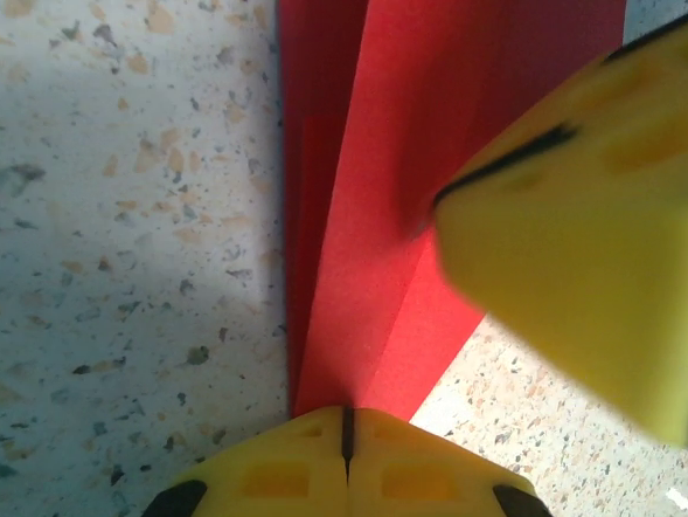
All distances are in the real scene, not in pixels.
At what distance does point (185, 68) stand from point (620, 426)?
0.565 ft

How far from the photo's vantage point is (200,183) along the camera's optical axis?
71mm

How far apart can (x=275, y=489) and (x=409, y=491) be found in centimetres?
2.1

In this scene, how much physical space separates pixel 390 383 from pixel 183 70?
0.070 m

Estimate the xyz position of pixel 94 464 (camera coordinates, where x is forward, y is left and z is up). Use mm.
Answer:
(71, 40, -33)

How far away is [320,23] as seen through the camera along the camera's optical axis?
7.2 centimetres

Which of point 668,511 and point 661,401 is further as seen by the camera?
point 668,511

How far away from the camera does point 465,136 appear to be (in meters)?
0.092

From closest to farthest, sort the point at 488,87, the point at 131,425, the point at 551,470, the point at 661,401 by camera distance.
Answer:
the point at 661,401 < the point at 131,425 < the point at 488,87 < the point at 551,470

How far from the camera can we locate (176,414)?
7.6 cm

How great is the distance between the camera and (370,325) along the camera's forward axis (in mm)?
89

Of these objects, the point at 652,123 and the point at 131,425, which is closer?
the point at 652,123

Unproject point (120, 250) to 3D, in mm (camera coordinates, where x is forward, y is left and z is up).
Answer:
(67, 33, 1)

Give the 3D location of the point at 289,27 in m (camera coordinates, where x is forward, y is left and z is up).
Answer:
(0.071, 0.009, 0.036)

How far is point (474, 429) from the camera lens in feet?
0.382

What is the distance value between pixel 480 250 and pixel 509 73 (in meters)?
0.053

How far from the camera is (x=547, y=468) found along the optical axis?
138 mm

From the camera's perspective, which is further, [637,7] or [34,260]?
[637,7]

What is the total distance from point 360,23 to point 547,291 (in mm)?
52

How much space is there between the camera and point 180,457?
0.256 feet

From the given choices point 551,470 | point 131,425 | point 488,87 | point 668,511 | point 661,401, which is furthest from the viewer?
point 668,511

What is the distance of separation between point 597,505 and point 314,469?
0.472 feet

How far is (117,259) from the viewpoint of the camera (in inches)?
2.65
